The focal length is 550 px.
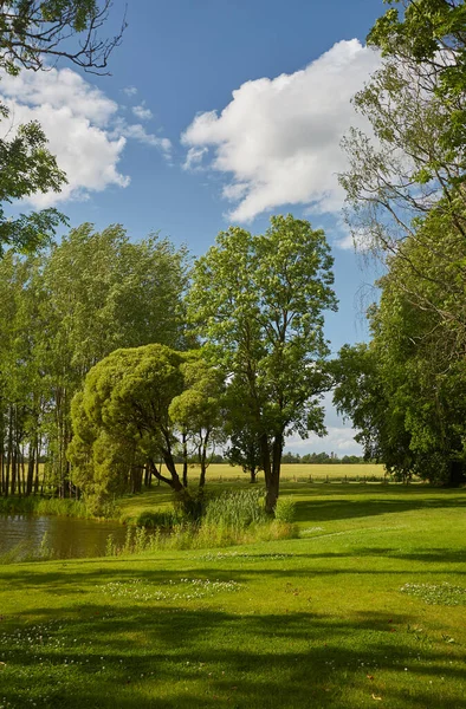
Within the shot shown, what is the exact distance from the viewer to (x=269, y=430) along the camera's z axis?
3244 centimetres

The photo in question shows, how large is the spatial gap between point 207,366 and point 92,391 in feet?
22.4

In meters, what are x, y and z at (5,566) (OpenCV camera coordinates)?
(-6.45, 6.01, 15.60)

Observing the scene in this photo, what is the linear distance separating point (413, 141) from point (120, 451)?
22595 mm

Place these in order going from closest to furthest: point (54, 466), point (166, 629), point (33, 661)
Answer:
point (33, 661) → point (166, 629) → point (54, 466)

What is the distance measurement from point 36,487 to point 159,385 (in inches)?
899

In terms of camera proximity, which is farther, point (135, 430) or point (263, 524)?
point (135, 430)

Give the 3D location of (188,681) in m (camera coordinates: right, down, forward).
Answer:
(-0.53, 3.93, 6.62)

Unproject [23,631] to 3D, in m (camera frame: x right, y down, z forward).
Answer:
(-3.30, 4.36, 8.66)

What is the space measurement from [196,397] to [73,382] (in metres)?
16.9

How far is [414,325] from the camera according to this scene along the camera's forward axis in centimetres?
3644

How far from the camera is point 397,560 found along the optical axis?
14781 mm

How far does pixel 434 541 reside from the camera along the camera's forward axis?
59.1 feet

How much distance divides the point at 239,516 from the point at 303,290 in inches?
555

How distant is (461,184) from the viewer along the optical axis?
15195 mm

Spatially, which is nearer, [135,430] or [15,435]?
[135,430]

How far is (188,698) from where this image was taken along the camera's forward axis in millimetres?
6188

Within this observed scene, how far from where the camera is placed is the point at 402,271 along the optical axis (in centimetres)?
1867

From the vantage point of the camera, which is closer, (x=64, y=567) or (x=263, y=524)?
(x=64, y=567)

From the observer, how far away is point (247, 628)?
28.3 ft

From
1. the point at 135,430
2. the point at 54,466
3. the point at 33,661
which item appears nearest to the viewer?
the point at 33,661

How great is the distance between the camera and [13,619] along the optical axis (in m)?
9.41

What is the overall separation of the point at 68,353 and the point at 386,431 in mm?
27344
